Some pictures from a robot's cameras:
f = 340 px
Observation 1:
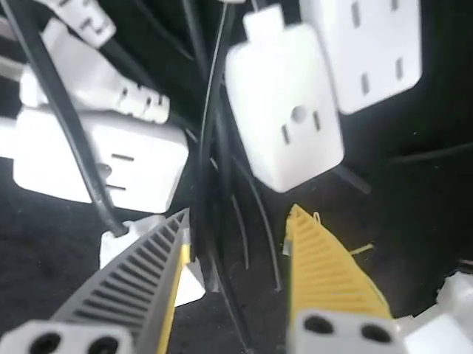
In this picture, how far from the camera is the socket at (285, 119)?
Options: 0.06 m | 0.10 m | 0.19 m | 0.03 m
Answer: 0.10 m
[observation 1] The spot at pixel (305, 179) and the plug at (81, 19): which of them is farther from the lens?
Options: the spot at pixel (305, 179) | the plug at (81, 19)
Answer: the spot at pixel (305, 179)
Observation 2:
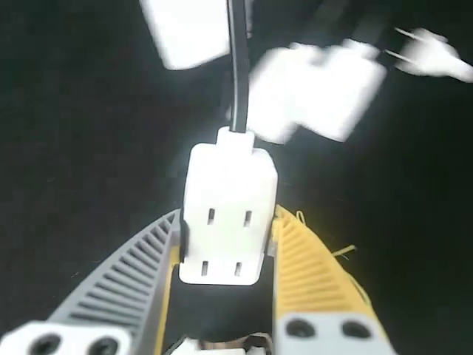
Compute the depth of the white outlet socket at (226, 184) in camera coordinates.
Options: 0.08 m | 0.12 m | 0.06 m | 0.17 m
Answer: 0.12 m
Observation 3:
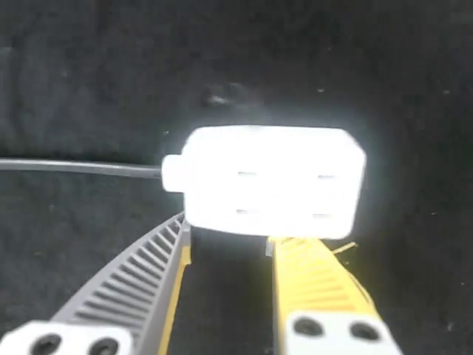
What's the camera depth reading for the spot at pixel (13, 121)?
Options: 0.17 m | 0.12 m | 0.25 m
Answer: 0.12 m
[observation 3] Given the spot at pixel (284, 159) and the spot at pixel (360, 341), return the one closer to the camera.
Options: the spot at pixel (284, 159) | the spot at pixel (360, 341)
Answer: the spot at pixel (360, 341)
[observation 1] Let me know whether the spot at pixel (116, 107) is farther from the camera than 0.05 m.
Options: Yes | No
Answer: Yes
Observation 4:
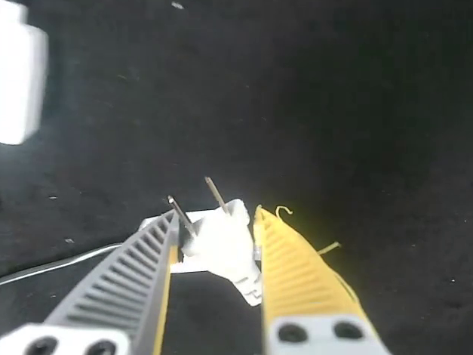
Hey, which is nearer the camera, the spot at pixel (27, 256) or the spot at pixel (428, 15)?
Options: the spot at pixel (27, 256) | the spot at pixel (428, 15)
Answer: the spot at pixel (428, 15)
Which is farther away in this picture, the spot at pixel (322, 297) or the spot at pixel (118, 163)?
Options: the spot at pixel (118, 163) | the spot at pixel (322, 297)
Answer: the spot at pixel (118, 163)
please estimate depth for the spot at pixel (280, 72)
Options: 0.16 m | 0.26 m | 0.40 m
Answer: 0.16 m
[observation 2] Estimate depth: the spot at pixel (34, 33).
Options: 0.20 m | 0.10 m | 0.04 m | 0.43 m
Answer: 0.20 m
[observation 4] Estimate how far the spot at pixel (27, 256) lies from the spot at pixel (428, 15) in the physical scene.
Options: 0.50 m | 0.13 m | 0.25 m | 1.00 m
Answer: 0.25 m
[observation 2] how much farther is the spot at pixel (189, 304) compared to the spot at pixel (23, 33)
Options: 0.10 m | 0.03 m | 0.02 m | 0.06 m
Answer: 0.06 m
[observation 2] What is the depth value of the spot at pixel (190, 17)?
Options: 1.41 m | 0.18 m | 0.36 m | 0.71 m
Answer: 0.18 m
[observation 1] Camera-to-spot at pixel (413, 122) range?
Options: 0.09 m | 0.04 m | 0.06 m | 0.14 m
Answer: 0.14 m
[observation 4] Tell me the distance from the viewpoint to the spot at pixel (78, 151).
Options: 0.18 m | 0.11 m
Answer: 0.18 m
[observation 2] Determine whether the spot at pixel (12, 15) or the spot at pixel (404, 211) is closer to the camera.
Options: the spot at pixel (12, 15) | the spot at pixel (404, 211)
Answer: the spot at pixel (12, 15)
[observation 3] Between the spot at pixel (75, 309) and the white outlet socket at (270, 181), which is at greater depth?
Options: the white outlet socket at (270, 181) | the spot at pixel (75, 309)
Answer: the white outlet socket at (270, 181)
